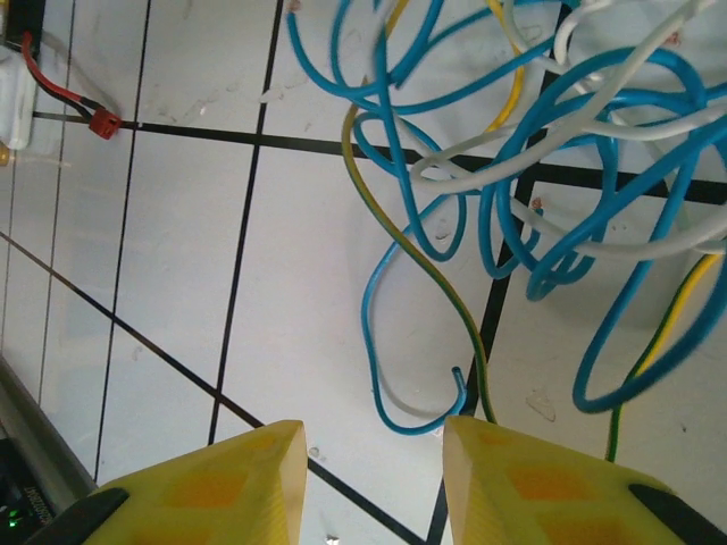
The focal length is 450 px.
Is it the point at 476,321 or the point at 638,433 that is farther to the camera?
the point at 476,321

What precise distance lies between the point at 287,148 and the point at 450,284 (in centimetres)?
7.6

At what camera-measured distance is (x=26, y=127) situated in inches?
12.44

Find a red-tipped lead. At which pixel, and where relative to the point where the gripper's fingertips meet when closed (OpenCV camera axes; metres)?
(106,124), offset (-0.133, -0.112, 0.134)

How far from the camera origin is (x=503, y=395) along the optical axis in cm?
10.5

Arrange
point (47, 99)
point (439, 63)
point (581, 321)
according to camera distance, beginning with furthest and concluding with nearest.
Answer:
point (47, 99) → point (439, 63) → point (581, 321)

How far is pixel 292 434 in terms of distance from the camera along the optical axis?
0.266 feet

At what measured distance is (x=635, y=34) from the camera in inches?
3.47

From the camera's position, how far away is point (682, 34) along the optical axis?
0.274 ft

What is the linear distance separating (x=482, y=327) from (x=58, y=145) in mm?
305

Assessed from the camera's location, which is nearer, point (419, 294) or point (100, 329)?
point (419, 294)

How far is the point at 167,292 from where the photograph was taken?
0.20 meters

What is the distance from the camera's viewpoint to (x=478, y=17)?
0.357ft

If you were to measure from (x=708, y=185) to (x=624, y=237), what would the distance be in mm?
16

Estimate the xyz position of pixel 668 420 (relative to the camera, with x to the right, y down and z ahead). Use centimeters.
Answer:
(5.8, 2.7, 8.5)

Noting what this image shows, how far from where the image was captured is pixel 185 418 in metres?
0.19

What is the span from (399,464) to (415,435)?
0.037ft

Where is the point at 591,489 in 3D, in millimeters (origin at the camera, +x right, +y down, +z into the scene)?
(32, 30, 63)
